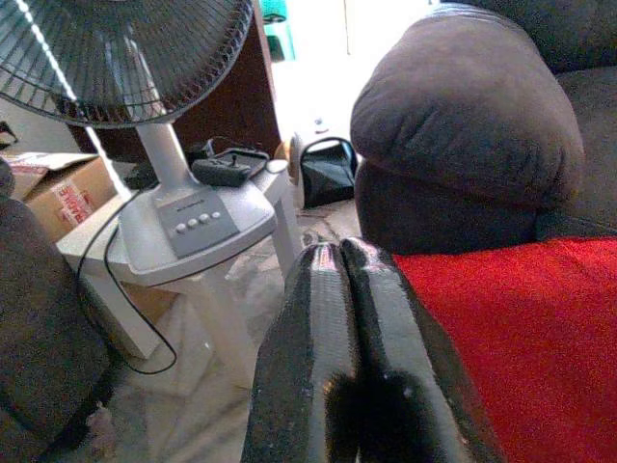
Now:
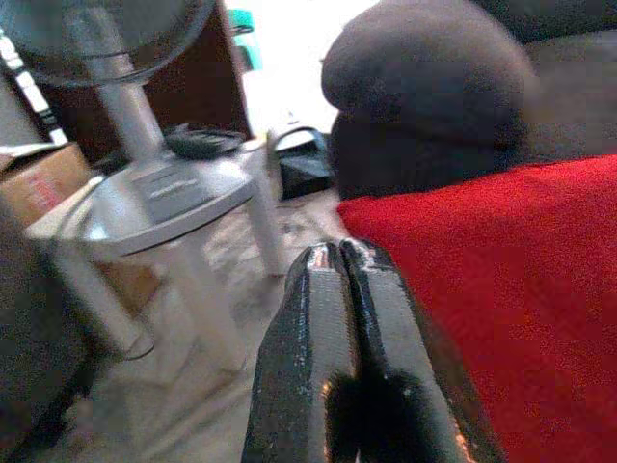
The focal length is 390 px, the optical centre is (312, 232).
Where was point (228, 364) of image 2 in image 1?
[244, 381]
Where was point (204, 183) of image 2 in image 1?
[229, 217]
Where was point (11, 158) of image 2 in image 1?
[44, 171]
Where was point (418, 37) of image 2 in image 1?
[458, 95]
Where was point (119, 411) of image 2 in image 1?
[139, 420]
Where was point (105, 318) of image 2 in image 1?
[128, 329]
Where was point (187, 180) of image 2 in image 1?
[212, 213]
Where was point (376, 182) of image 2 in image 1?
[403, 229]
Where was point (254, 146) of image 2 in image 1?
[279, 166]
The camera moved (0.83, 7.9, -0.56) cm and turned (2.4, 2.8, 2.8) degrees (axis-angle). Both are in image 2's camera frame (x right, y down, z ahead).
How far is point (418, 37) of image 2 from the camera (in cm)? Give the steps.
Same point in image 1: (458, 95)
Lens distortion: small
Without the rotation = (458, 95) rotated by (-2.4, -2.8, -2.8) degrees = (429, 109)
Disparity in y = 109 − 37 = 72 px
Pixels from centre = 109 − 232 = -123 px
Depth = (focal length × move down − pixels from centre × move ahead) ÷ disparity = (390 × 7.9 − (-123) × (-0.56)) ÷ 72 = (3081 − 68.88) ÷ 72 = 3012.12 ÷ 72 = 41.8 cm
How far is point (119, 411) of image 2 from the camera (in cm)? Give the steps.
Same point in image 1: (139, 420)
Lens distortion: small
Without the rotation = (139, 420) rotated by (-2.4, -2.8, -2.8) degrees = (122, 454)
Disparity in y = 454 − 411 = 43 px
Pixels from centre = 454 − 232 = 222 px
Depth = (focal length × move down − pixels from centre × move ahead) ÷ disparity = (390 × 7.9 − 222 × (-0.56)) ÷ 43 = (3081 − (-124.32)) ÷ 43 = 3205.32 ÷ 43 = 74.5 cm
